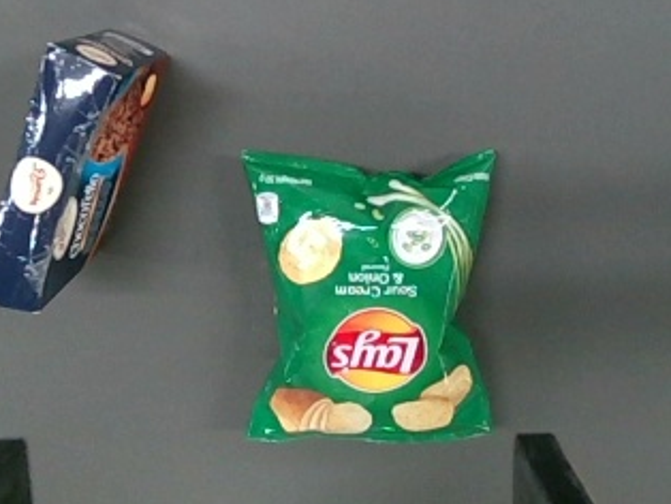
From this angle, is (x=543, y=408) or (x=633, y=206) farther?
(x=543, y=408)

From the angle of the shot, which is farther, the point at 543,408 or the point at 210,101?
the point at 543,408

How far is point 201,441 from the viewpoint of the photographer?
62.4 cm

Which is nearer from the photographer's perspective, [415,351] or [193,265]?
[415,351]

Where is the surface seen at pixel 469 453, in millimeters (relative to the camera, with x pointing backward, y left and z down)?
(-632, -99, 148)

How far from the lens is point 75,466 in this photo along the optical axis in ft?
2.06

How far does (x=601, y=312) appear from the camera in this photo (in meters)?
0.59

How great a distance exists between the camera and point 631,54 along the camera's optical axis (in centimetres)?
53.5

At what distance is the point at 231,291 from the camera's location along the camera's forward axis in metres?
0.59

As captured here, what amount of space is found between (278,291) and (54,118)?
7.10 inches

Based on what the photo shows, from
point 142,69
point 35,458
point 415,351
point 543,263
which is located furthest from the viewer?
point 35,458

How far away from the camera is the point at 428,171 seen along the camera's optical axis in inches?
21.99

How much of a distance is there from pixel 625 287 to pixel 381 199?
0.640ft

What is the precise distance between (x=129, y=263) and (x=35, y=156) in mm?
154

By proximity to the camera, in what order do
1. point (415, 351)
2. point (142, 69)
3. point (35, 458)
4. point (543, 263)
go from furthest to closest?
1. point (35, 458)
2. point (543, 263)
3. point (415, 351)
4. point (142, 69)

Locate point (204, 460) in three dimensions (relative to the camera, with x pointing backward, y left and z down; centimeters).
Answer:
(-62.9, 9.7, 15.3)

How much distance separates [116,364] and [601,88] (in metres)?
0.39

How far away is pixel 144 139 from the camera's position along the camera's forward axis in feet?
1.83

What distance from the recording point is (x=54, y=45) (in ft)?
1.51

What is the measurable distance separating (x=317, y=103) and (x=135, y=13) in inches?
5.21

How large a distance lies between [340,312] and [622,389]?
22.9cm

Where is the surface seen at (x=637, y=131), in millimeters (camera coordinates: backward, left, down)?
(-551, -202, -81)

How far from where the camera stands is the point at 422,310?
52.6 centimetres
